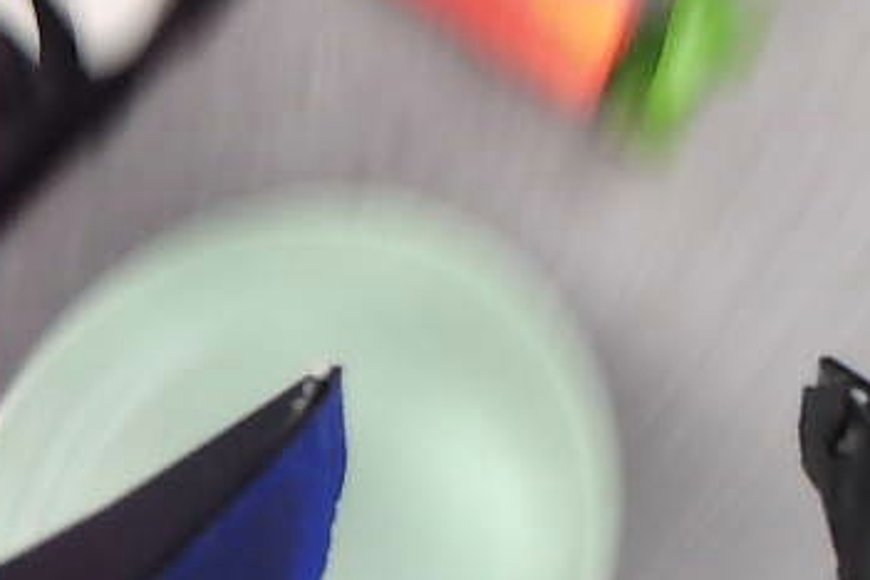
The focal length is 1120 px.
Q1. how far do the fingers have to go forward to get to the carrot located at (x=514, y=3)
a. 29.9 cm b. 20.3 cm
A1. a

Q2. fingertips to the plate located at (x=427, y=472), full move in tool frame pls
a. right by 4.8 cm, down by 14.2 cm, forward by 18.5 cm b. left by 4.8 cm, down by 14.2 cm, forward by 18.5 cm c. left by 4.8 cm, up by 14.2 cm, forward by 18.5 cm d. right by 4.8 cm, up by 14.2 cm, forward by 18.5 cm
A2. b

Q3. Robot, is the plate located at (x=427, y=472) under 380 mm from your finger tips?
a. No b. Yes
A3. b

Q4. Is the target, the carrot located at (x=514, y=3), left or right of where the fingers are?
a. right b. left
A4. b

